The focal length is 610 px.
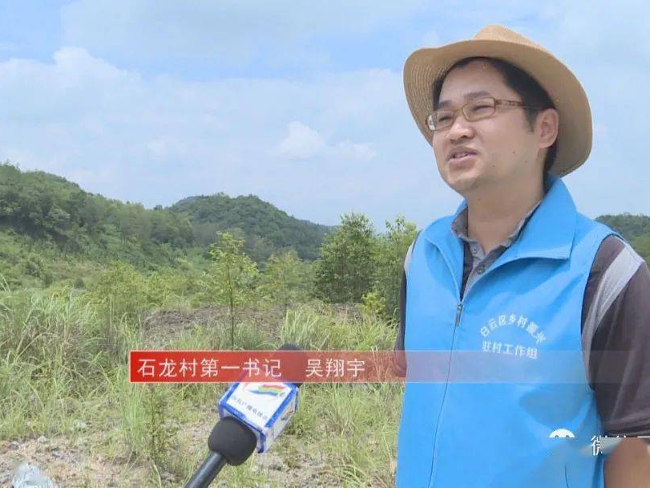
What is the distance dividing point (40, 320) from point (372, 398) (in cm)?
285

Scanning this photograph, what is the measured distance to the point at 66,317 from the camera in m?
5.21

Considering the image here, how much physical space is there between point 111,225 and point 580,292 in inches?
3050

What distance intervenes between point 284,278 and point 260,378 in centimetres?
558

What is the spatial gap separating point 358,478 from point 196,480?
8.01 feet

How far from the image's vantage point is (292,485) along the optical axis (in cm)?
324

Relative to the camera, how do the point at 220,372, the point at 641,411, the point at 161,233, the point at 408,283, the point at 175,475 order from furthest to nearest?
the point at 161,233 → the point at 220,372 → the point at 175,475 → the point at 408,283 → the point at 641,411

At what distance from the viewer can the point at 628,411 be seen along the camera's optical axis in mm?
1138

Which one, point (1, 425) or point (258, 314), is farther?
point (258, 314)

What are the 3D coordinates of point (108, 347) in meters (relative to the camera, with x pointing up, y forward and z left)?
(-0.90, 5.31, 1.88)

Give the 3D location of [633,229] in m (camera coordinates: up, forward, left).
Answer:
(0.48, 20.48, -10.56)

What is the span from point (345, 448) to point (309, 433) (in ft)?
1.65

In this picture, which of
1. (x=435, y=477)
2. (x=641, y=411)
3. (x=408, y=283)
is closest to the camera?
(x=641, y=411)

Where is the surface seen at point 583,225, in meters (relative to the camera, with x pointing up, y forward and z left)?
(0.04, 1.34, -0.58)

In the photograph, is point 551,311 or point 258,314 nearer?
point 551,311

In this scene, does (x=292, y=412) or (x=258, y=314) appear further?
(x=258, y=314)

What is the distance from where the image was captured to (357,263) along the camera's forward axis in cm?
954

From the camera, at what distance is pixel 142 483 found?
3227 mm

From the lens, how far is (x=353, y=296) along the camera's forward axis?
956cm

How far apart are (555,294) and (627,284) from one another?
0.14m

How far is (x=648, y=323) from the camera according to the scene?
1.13 metres

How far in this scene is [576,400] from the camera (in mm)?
1211

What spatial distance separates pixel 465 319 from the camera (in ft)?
4.52
